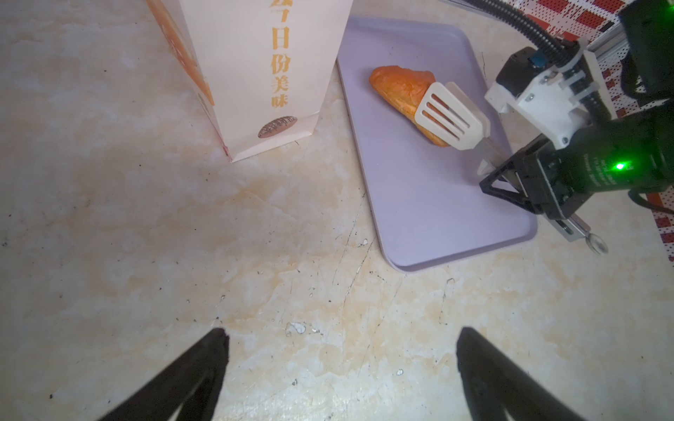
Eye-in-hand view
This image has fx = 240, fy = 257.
From the hand camera's perspective, the cream paper bag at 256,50 is offset from the gripper centerline by 10.5 cm up.
Along the tool axis, the lilac tray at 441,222 sits beyond the tool tip by 22.4 cm.
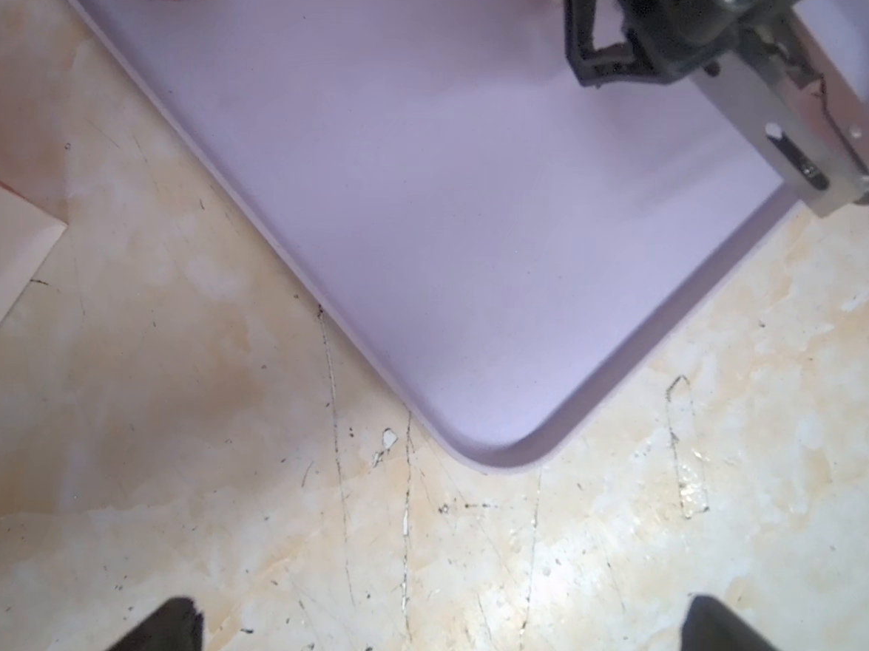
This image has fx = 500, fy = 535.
From the hand camera's perspective, the lilac tray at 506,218 is offset from the gripper centerline by 3.7 cm up.
Along the tool axis, the lilac tray sits beyond the tool tip by 15.1 cm.
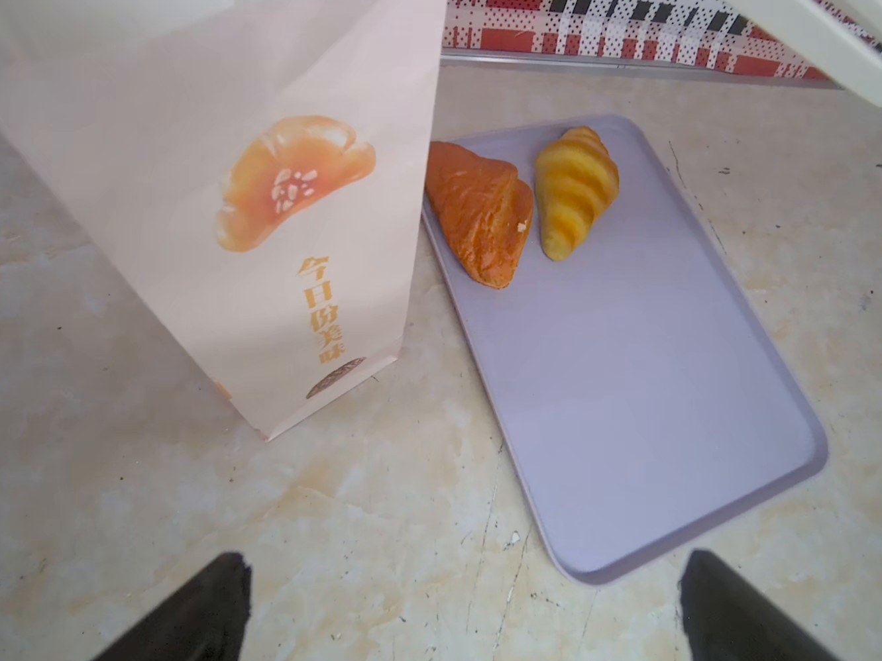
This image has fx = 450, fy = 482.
From the hand camera's perspective, the yellow croissant at 576,171 is offset from the gripper centerline by 2.2 cm up.
Along the tool axis, the lilac tray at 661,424 sits beyond the tool tip by 22.9 cm.
